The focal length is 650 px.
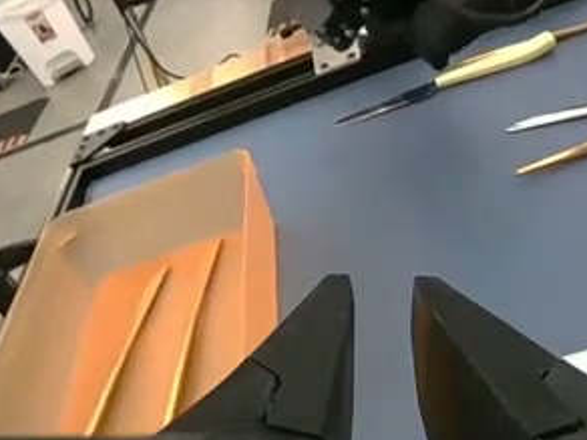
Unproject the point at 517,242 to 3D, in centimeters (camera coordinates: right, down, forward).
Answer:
(14.5, 1.4, 41.6)

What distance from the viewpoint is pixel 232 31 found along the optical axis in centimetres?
322.7

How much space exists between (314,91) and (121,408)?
371 millimetres

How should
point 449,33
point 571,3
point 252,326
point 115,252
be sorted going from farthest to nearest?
1. point 571,3
2. point 115,252
3. point 449,33
4. point 252,326

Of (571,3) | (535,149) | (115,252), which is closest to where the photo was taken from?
(535,149)

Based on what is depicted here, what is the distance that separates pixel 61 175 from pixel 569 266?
268.8 cm

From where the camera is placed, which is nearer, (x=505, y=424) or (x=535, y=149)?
(x=505, y=424)

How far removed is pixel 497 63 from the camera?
1.870 feet

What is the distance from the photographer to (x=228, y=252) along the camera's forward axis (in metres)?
0.524

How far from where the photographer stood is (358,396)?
0.378 metres

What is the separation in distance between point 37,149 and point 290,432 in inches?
129.17

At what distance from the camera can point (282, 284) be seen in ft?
1.571

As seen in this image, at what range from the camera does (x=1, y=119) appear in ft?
11.726

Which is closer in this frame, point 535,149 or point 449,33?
point 449,33

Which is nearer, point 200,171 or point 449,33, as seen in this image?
point 449,33

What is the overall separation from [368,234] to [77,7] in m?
4.151

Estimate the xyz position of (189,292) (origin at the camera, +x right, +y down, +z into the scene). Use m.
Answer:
(-0.079, 0.055, 0.507)

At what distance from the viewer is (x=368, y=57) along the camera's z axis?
65.7cm

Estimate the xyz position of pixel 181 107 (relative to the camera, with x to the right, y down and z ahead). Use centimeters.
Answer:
(-12.5, -12.8, 73.7)

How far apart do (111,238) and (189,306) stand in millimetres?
101

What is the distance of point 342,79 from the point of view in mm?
668

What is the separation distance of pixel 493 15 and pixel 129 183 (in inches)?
16.41

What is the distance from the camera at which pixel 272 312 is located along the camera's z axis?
44.1 centimetres
